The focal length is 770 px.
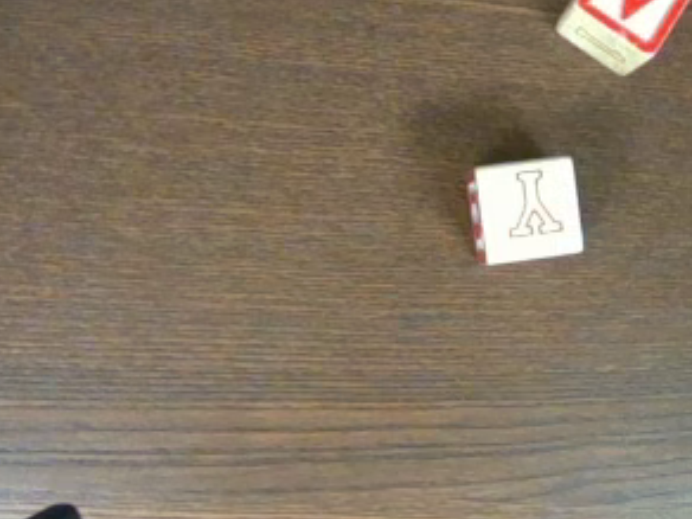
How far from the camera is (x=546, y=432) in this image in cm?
26.2

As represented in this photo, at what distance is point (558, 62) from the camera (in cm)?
25.9

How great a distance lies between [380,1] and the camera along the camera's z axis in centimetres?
26.3

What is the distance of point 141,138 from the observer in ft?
0.885

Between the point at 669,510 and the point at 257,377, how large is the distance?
153 mm

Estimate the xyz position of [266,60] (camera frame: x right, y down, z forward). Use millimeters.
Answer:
(-25, -66, 266)

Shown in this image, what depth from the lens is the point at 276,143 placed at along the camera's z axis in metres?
0.267

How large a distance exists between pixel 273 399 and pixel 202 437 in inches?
1.06

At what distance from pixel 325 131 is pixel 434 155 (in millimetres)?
38

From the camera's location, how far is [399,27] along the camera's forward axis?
26.3 cm

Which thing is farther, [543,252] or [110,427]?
[110,427]

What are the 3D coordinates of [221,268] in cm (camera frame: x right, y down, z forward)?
(-4.0, 0.3, 26.9)

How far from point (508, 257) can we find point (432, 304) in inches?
1.61

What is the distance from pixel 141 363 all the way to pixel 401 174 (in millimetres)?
108

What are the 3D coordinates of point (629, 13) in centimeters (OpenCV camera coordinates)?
(8.7, -7.6, 22.7)

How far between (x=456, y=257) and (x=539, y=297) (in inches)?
1.27

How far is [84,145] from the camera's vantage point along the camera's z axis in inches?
10.67

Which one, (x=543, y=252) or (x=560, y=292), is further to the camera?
(x=560, y=292)

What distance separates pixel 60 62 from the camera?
0.271 m

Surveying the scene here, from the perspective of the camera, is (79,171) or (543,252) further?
(79,171)

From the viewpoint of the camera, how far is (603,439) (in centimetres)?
26.1
